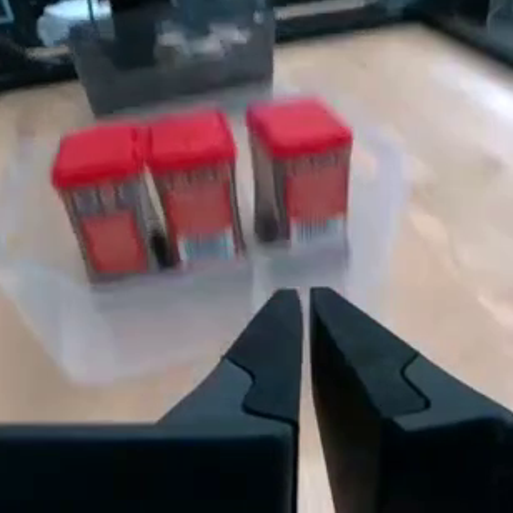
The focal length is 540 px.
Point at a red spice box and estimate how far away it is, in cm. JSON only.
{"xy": [300, 137], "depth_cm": 27.6}
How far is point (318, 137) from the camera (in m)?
0.273
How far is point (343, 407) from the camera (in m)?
0.077
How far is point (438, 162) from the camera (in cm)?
41.5
